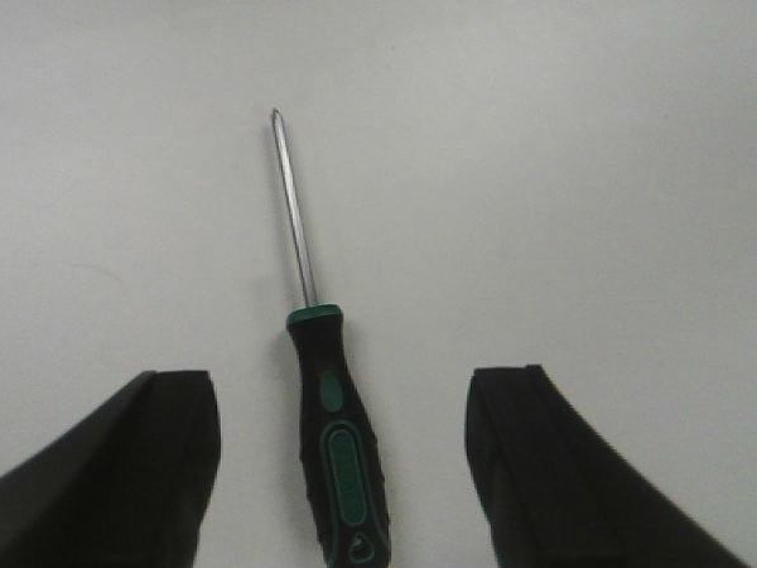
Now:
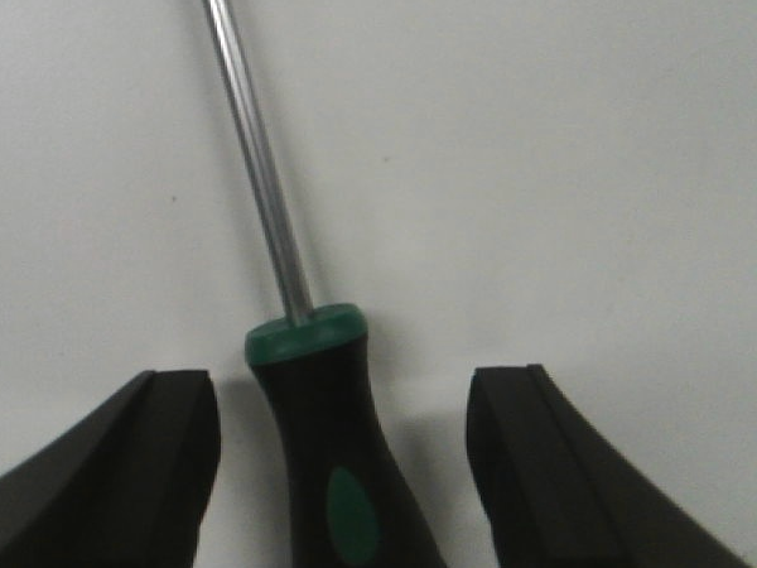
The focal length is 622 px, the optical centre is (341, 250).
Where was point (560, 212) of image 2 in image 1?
[443, 281]
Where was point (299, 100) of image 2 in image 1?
[320, 221]
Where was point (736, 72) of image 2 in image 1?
[524, 222]
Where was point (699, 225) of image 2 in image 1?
[511, 292]
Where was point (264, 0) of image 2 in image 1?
[307, 177]
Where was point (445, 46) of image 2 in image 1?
[389, 202]
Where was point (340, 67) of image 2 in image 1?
[340, 208]
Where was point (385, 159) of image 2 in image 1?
[359, 250]
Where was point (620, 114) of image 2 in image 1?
[470, 237]
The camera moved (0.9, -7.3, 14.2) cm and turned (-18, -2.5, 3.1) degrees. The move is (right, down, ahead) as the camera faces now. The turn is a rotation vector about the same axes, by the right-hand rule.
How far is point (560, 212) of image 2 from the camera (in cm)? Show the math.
Match in image 1: (443, 281)
Lens distortion: small
Without the rotation = (443, 281) rotated by (18, 2.5, -3.1) degrees = (472, 74)
Parallax in y = 74 - 212 = -138 px
Pixels from centre = 74 - 250 = -176 px
Depth = (focal length * move down - pixels from centre * move ahead) / parallax = (622 * (-7.3) - (-176) * 14.2) / (-138) = (-4540.6 - (-2499.2)) / (-138) = -2041.4 / (-138) = 14.8 cm
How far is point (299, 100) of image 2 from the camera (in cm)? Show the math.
Match in image 1: (320, 221)
Lens distortion: small
Without the rotation = (320, 221) rotated by (18, 2.5, -3.1) degrees = (340, 16)
Parallax in y = 16 - 100 = -84 px
Pixels from centre = 16 - 250 = -234 px
Depth = (focal length * move down - pixels from centre * move ahead) / parallax = (622 * (-7.3) - (-234) * 14.2) / (-84) = (-4540.6 - (-3322.8)) / (-84) = -1217.8 / (-84) = 14.5 cm
